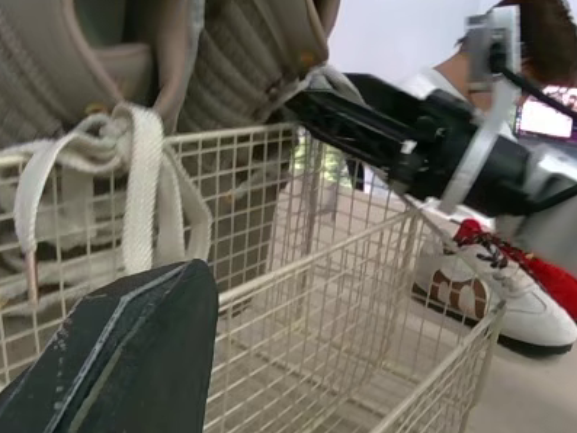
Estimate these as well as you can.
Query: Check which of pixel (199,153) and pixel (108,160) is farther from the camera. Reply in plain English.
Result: Pixel (199,153) sits farther back.
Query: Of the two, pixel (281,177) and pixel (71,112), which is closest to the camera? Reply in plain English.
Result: Pixel (71,112) is the nearer one.
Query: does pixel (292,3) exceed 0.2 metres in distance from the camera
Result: yes
